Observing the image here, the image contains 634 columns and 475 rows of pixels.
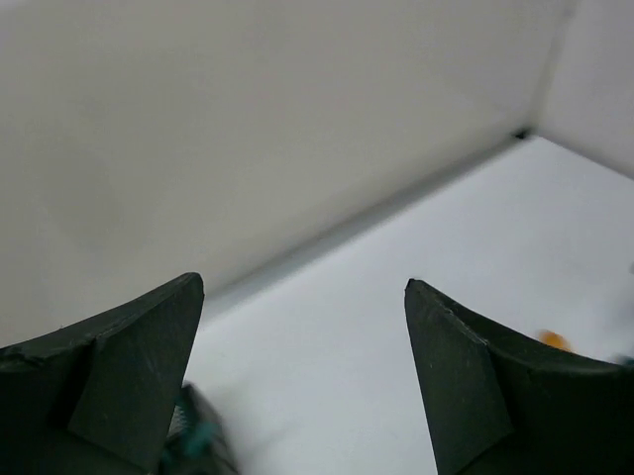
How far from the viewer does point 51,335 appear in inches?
3.43

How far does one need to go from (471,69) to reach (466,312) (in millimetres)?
711

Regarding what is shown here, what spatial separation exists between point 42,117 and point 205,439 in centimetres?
39.0

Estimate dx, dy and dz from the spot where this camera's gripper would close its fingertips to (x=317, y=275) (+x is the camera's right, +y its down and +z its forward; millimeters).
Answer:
(7, 48, 575)

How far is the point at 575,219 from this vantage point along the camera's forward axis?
74.0 centimetres

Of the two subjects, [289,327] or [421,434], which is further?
[289,327]

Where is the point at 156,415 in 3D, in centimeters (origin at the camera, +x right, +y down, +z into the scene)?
(-4.6, 4.9, 10.9)

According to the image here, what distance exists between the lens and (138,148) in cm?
47.4

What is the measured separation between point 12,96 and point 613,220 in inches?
36.72

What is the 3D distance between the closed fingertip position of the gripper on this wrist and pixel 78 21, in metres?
0.39

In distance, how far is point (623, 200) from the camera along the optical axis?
29.80 inches

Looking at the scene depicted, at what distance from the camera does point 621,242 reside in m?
0.69

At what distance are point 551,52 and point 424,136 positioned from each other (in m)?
0.33

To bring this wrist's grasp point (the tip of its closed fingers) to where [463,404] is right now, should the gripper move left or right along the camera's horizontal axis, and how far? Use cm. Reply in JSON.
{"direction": "right", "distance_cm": 4.0}

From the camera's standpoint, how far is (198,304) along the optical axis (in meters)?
0.15

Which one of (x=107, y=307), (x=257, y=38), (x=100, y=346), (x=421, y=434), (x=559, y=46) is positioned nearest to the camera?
(x=100, y=346)

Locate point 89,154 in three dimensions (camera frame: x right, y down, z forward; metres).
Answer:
(-0.265, -0.101, 0.450)

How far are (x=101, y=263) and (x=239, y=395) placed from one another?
27.8 centimetres

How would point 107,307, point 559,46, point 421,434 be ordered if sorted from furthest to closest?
1. point 559,46
2. point 107,307
3. point 421,434

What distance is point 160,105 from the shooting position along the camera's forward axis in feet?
1.50

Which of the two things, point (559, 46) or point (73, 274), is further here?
point (559, 46)

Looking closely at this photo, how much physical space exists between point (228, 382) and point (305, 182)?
34.3 centimetres

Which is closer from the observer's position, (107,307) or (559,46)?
(107,307)

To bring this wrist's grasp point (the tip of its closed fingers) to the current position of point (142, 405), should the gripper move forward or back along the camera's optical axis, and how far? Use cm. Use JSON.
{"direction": "back", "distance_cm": 4.8}

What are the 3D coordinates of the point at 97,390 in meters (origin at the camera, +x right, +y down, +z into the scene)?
(-0.046, 0.031, 0.081)

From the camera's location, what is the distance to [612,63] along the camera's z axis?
76.4 centimetres

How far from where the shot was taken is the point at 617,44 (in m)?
0.74
